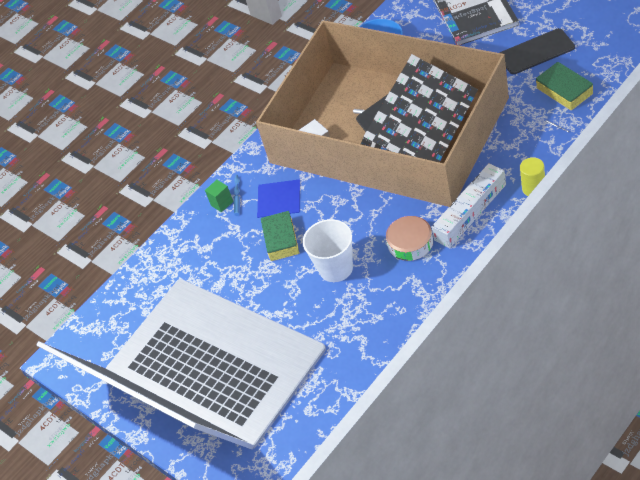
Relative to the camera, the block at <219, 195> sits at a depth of 2.44 m.
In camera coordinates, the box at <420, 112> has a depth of 2.41 m.
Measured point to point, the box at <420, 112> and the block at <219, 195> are 0.42 m apart.
